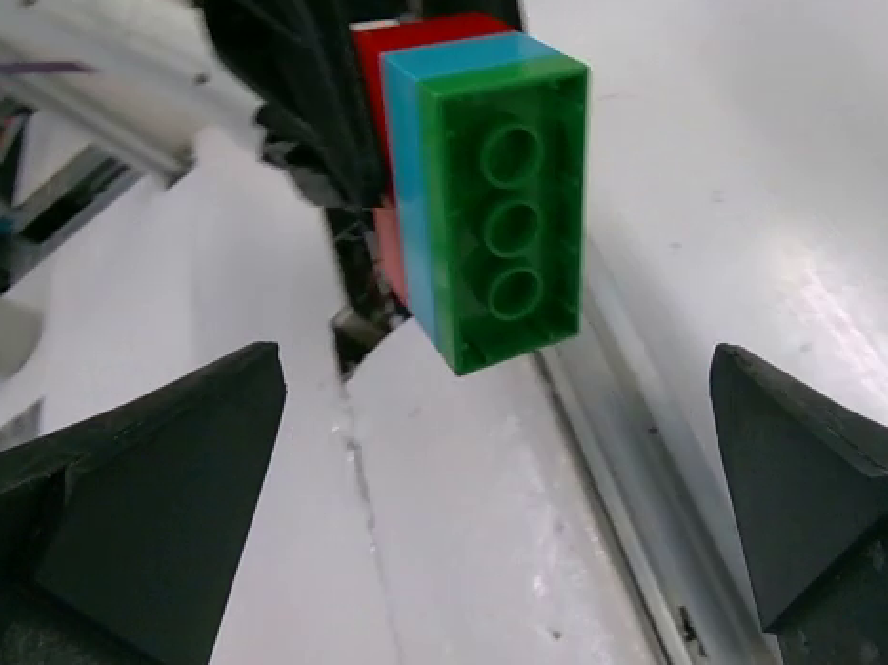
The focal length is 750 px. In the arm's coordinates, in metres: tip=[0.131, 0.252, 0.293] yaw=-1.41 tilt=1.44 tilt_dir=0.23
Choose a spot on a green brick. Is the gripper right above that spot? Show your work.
Green brick: at (504, 130)
Going straight down, the gripper lands at: (798, 569)
Offset right in the picture ≈ 0.017 m, ignoring height (the point only appears left of the landing spot because of the viewpoint)
Offset up in the picture ≈ 0.032 m
Picture right, in the arm's axes = (cos(yaw), sin(yaw)) = (cos(-1.41), sin(-1.41)) = (0.160, -0.987)
Picture up, in the arm's axes = (-sin(yaw), cos(yaw)) = (0.987, 0.160)
Move = offset right × picture right + offset up × picture up = 0.017 × (0.160, -0.987) + 0.032 × (0.987, 0.160) = (0.034, -0.012) m
Target = tip + move = (0.131, 0.252) + (0.034, -0.012) = (0.165, 0.240) m
Distance to move = √(0.034² + (-0.012)²) = 0.036 m
Lined up (within 0.02 m)? 0.036 ≥ 0.02, so no
